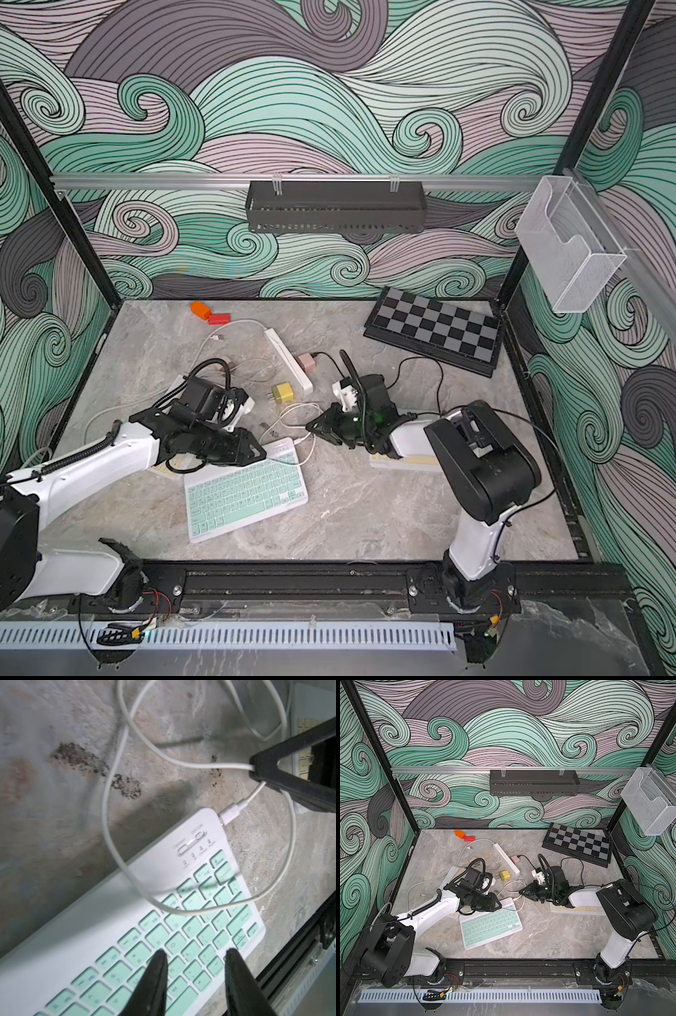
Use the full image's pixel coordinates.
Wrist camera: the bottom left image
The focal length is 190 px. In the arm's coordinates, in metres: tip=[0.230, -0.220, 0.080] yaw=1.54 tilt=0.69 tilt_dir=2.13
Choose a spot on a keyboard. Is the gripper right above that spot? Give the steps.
Keyboard: pixel (111, 919)
Spot straight below the gripper: (151, 913)
Error right in the image: about -0.028 m
Error up in the image: about 0.002 m
Image right, in the arm's axes = (cos(yaw), sin(yaw)) = (cos(1.54), sin(1.54)) = (0.031, 1.000)
Image up, in the arm's axes = (-sin(yaw), cos(yaw)) = (-1.000, 0.031)
Move = error right * image right + error up * image up = -0.028 * (0.031, 1.000) + 0.002 * (-1.000, 0.031) = (-0.003, -0.028) m
Target = tip + move = (0.230, -0.220) + (-0.003, -0.028) = (0.227, -0.248) m
Length of the move = sqrt((-0.003)^2 + (-0.028)^2) = 0.028 m
Lined up (within 0.02 m)? 0.028 >= 0.02, so no
